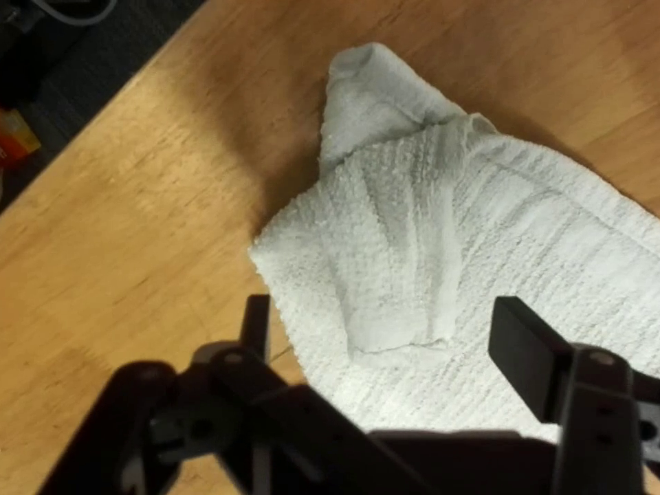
The spot at (152, 146) sits 21 centimetres from the camera.
In camera coordinates, the spot at (621, 347) has a depth of 25 centimetres.
The white towel located at (493, 268) appears at a camera distance of 23 centimetres.
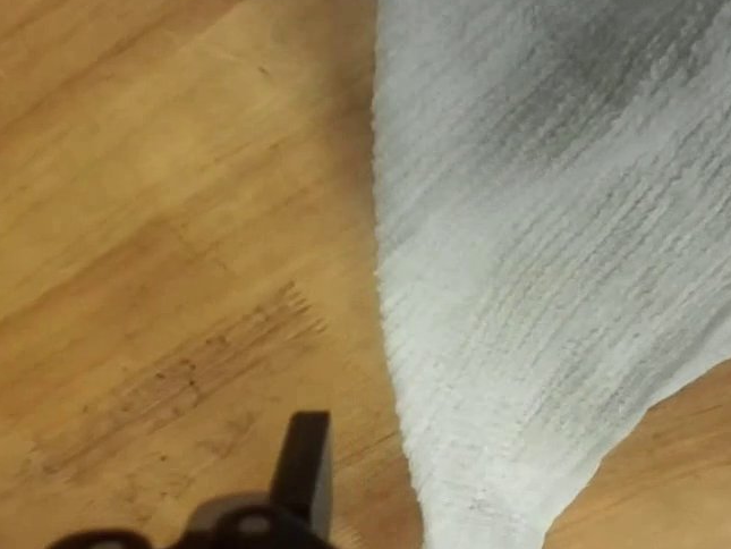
The spot at (629, 292) sits 26 centimetres from the camera.
In camera coordinates, the spot at (302, 303) has a depth of 28 centimetres.
The large plain white towel located at (557, 255) appears at a camera distance of 26 centimetres.
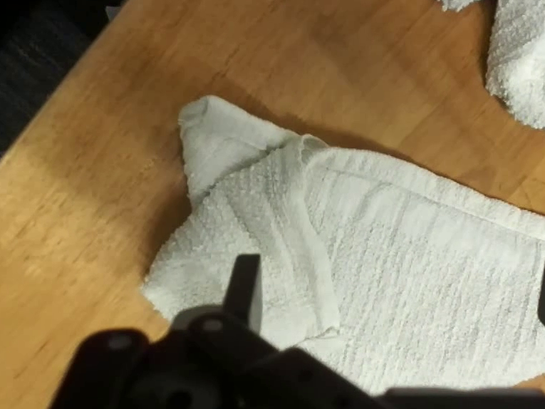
The spot at (71, 127) sits 24 centimetres from the camera.
In camera coordinates, the white towel located at (431, 263) has a depth of 28 centimetres.
The spot at (499, 312) appears at a camera distance of 29 centimetres.
